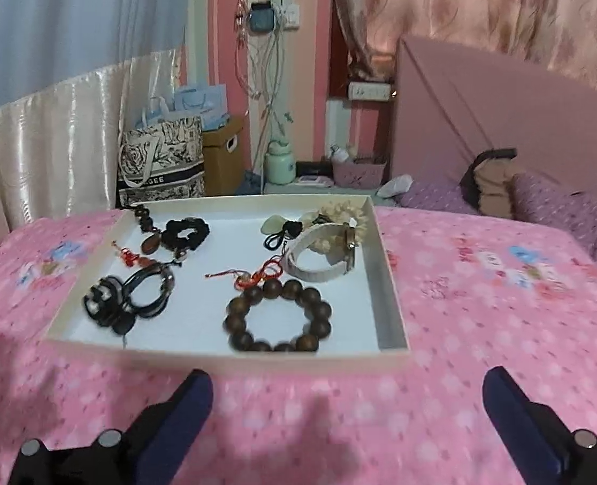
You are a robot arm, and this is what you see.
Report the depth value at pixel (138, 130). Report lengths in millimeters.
802
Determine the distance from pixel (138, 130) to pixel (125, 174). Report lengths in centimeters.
13.2
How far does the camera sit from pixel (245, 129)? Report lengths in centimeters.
121.9
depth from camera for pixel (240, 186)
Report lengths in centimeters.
125.3
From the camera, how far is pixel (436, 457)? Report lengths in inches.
7.1
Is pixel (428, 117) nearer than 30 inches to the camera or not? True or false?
false
